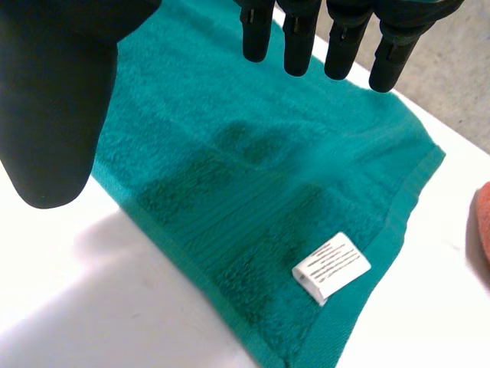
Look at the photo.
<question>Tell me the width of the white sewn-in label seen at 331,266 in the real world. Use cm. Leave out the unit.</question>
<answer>2.3</answer>
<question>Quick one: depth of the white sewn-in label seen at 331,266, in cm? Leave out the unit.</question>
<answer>16.3</answer>
